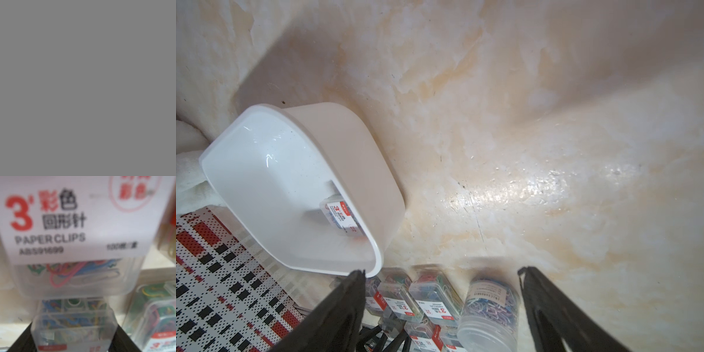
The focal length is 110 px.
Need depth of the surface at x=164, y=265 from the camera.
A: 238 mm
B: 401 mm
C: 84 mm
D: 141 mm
C
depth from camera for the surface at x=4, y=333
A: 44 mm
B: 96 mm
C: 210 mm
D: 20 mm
B
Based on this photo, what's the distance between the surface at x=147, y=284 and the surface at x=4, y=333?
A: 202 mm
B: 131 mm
B
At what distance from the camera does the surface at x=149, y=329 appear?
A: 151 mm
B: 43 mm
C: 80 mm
C
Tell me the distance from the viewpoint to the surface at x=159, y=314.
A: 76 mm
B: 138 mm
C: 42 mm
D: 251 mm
A
